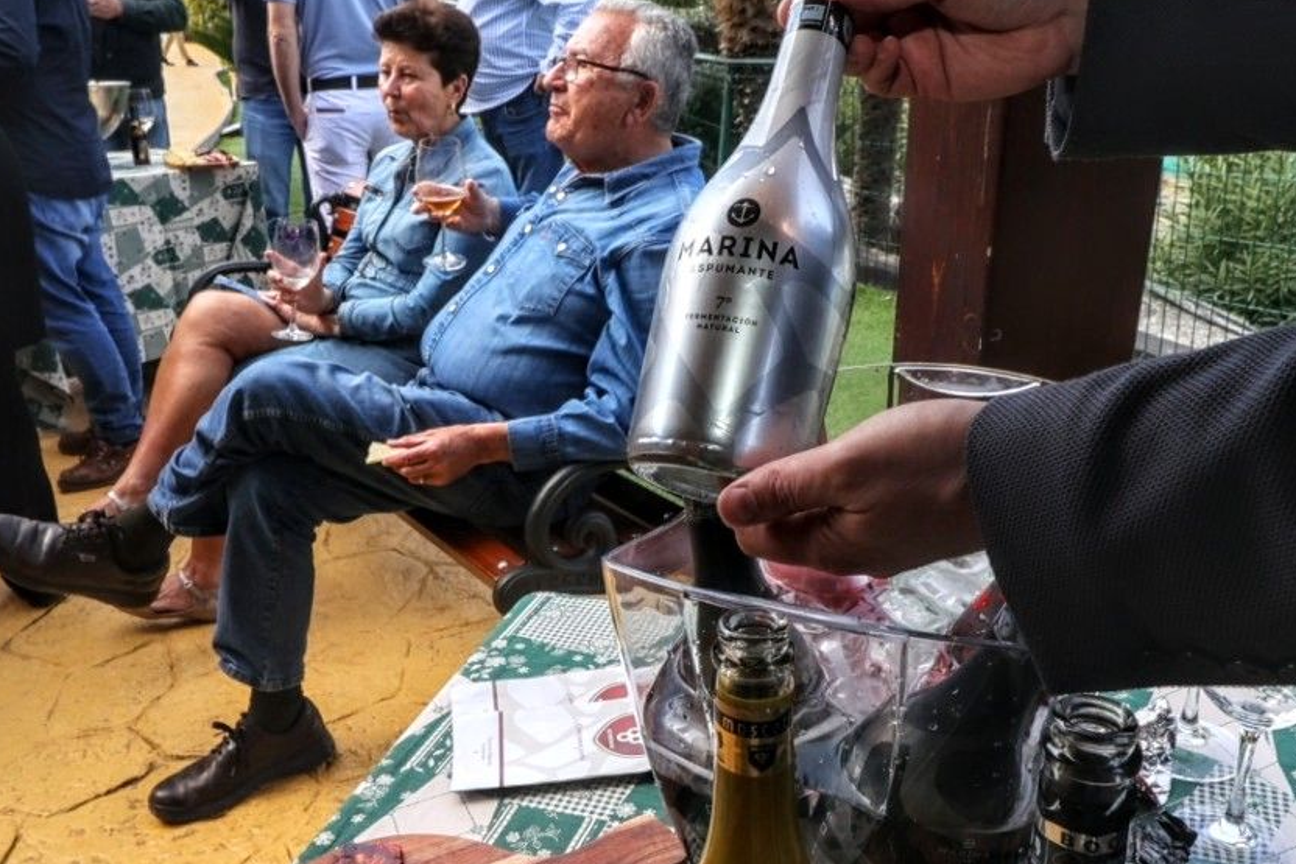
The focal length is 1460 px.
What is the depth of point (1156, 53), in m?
0.930
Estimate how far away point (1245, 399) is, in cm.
61.2
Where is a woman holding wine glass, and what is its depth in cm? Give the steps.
Position in the image: (335, 285)
Opposite edges: (150, 612), (477, 33)
Apparent size = sqrt((477 - 150)**2 + (612 - 33)**2) = 665 px
Actual size ~ 113.6 cm
Distance from the camera = focal length * actual size / apparent size = 1460 * 113.6 / 665 = 249.4 cm
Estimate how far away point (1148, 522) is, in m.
0.619
